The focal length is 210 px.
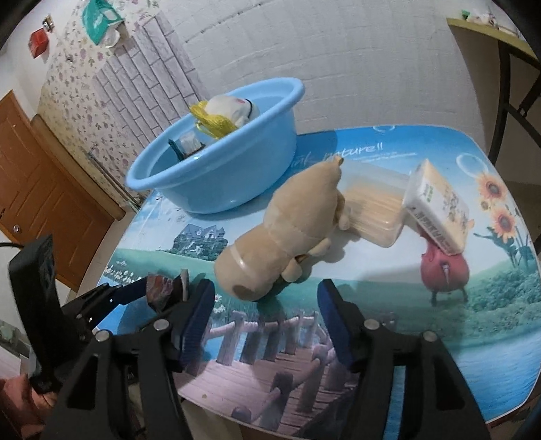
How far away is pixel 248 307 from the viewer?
0.16m

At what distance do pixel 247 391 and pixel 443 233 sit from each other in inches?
6.94

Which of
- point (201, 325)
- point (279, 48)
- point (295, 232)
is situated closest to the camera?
point (201, 325)

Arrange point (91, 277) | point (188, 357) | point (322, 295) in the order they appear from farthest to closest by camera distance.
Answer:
point (91, 277)
point (322, 295)
point (188, 357)

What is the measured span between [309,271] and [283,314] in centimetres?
4.0

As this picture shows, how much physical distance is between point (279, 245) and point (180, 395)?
0.501 ft

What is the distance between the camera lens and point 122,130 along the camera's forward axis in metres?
0.94

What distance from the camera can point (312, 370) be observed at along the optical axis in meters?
0.11

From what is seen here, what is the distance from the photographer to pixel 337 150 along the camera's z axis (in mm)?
257

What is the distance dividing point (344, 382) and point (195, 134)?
329mm

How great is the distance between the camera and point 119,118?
0.86 meters

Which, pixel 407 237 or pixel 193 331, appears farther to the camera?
pixel 407 237

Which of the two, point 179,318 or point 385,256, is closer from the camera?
point 179,318

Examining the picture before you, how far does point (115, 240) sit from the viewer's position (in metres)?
1.53

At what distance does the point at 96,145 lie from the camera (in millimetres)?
1082

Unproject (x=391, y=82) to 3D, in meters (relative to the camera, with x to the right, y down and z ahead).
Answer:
(0.388, -0.442, 0.493)

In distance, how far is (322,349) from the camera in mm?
120

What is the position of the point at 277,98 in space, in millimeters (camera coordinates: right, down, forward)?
(11, -177, 275)

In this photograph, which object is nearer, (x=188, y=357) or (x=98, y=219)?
(x=188, y=357)

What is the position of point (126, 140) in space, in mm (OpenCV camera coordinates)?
(-859, -486, 999)

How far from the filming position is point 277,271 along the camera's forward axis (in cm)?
14.1

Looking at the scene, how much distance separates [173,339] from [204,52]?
829 mm

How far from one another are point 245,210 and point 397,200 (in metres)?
0.16
